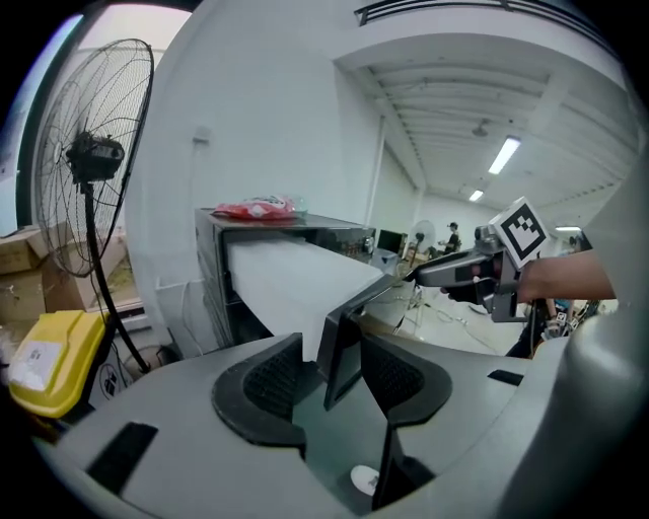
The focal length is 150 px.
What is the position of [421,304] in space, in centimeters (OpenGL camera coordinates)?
(154.3, -76.6, -227.5)

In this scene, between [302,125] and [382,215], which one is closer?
[302,125]

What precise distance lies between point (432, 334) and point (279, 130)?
102.12 inches

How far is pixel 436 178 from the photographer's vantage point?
12.186 feet

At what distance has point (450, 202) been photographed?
4.148 m

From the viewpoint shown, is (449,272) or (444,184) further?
(444,184)

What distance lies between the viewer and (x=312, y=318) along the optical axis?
0.372 ft

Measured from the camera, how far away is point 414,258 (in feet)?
12.376

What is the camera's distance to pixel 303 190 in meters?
1.192

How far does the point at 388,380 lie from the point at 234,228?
272mm

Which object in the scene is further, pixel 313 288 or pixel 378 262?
pixel 378 262

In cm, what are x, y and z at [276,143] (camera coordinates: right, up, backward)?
(-35.6, 78.9, -87.5)

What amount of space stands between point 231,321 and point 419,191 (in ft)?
19.652

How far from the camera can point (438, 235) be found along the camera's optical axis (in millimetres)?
4499

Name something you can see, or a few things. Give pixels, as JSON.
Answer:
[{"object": "panel", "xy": [343, 345]}, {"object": "standing fan", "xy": [91, 156]}]

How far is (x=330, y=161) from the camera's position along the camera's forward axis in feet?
4.253

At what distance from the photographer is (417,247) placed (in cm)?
359.8

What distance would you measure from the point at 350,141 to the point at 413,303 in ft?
7.711
